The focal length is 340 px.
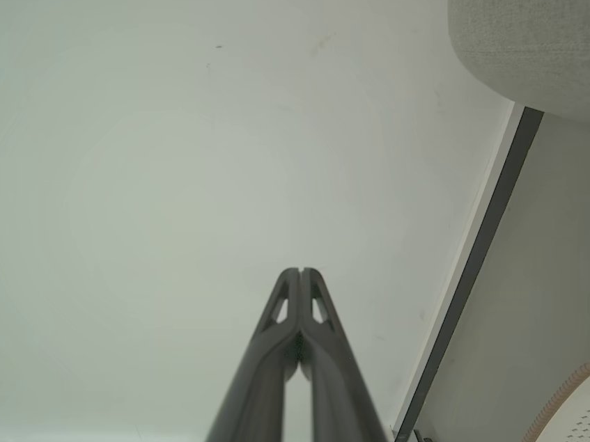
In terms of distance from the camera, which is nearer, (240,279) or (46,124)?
(46,124)

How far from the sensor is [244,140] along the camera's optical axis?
637 millimetres

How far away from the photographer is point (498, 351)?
0.69 m

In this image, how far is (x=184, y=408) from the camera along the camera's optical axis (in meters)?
0.94

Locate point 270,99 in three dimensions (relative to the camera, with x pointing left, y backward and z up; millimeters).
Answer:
(42, -610, 208)

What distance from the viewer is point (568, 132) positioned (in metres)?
0.58

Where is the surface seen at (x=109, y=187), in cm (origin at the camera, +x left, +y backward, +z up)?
(35.4, -66.5, 6.3)

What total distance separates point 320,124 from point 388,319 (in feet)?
1.65

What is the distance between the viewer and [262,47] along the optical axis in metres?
0.58

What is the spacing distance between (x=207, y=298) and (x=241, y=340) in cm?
15.2

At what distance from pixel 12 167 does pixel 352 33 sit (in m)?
0.65

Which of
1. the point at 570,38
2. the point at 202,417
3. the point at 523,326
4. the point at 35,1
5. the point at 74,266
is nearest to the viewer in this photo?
the point at 570,38

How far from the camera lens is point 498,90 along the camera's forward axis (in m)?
0.36

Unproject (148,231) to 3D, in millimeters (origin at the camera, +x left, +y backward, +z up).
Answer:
(300, -706, -22)

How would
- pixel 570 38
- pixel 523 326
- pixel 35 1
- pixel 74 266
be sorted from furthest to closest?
1. pixel 74 266
2. pixel 523 326
3. pixel 35 1
4. pixel 570 38

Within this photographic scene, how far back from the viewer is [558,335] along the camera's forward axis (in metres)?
0.54

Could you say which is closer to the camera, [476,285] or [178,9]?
[178,9]

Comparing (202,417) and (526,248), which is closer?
(526,248)

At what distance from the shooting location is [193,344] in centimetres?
84.1

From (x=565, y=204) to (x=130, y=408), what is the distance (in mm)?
1160

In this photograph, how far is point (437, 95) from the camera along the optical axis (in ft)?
2.02

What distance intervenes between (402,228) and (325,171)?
0.21 meters

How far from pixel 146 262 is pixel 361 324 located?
52.5 cm
